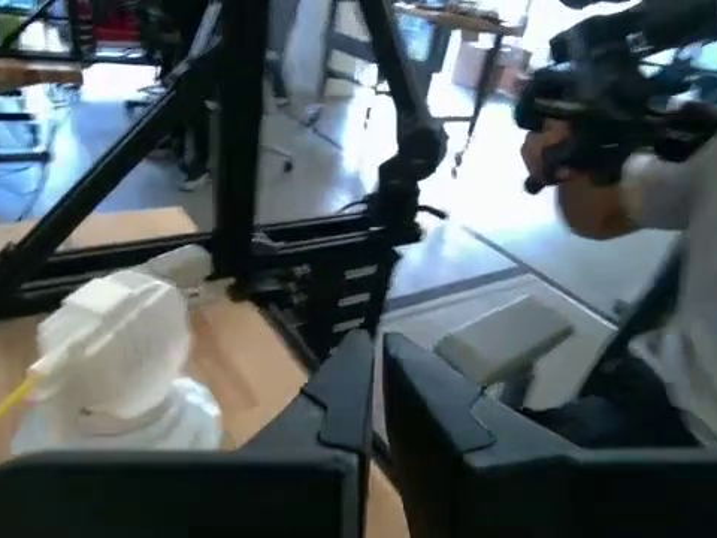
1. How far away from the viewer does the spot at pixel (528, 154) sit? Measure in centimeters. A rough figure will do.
49 centimeters
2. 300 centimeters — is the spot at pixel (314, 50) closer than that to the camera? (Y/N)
N
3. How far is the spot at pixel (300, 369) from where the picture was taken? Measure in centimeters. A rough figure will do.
42 centimeters
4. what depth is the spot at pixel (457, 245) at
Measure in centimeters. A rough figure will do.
266 centimeters
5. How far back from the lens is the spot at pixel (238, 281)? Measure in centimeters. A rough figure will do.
51 centimeters
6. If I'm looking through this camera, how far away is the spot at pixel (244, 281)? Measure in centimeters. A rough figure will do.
51 centimeters
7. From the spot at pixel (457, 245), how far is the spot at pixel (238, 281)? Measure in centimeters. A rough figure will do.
225 centimeters
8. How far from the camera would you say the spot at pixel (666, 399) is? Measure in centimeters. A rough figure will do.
56 centimeters
